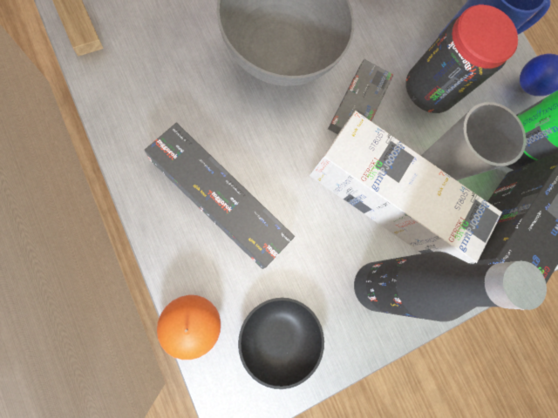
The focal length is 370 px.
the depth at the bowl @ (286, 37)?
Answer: Roughly 506 mm.
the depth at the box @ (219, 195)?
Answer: Roughly 412 mm.
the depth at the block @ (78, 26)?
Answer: Roughly 452 mm.
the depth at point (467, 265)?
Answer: Roughly 282 mm.
